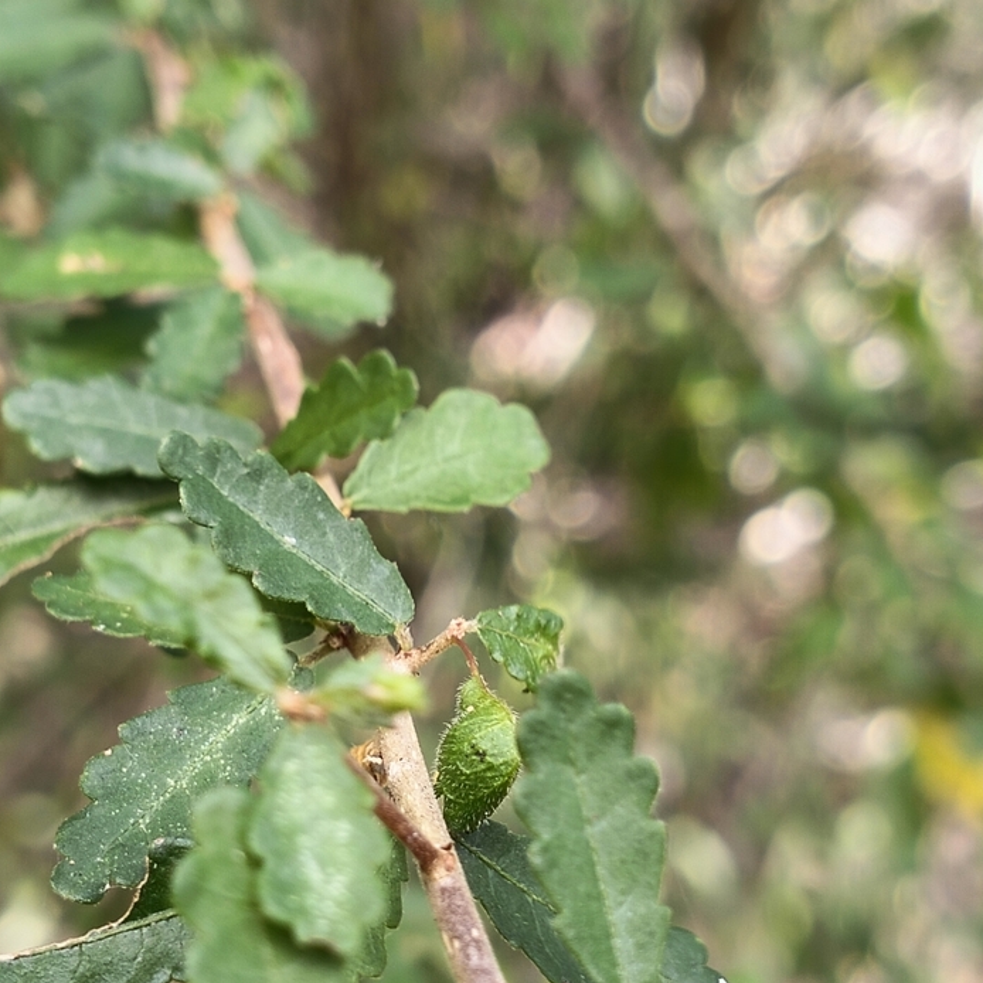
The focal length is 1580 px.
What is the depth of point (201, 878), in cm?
9.7
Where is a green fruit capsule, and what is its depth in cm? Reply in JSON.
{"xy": [476, 757], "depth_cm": 11.5}
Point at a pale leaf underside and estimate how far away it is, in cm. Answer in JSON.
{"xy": [595, 837], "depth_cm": 11.0}
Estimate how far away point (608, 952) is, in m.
0.110
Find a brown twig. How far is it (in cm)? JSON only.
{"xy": [448, 905], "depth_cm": 10.8}
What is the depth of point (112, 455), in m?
0.138
